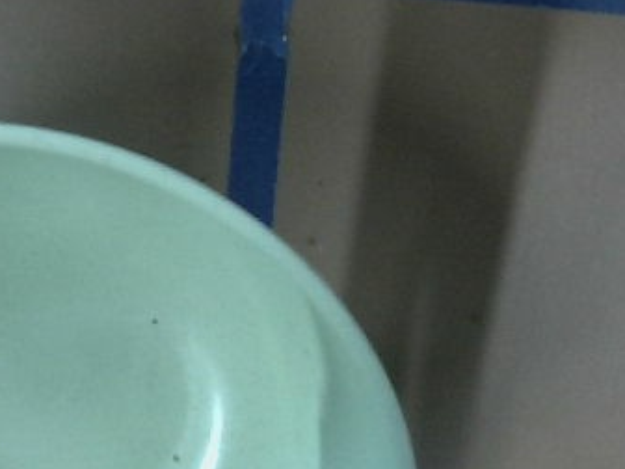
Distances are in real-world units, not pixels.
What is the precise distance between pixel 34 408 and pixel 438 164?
9.8 centimetres

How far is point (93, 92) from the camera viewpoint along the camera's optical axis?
17.0cm

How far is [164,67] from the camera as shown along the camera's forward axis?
0.170 meters

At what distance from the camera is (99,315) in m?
0.173

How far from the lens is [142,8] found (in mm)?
166

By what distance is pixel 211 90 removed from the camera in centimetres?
17.1

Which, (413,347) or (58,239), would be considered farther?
(413,347)

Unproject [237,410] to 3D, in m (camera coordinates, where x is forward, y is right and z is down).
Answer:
(0.178, -0.016, 0.036)

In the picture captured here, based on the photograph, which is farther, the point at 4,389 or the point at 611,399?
the point at 611,399

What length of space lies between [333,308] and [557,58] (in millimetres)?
80

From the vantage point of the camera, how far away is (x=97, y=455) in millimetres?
182

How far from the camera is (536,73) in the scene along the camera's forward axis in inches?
6.92

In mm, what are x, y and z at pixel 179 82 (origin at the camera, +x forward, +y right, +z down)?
(171, -26, -30)

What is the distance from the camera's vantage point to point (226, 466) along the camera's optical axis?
182mm

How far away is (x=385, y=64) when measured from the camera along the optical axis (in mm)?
173

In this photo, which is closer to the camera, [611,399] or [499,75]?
[499,75]

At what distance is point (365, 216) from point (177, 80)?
0.047 metres

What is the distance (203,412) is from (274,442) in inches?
0.65

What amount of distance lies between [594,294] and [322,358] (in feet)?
0.228

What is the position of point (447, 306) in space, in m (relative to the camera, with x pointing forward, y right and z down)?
(0.187, 0.029, 0.015)

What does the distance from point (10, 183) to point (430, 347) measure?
0.095 metres
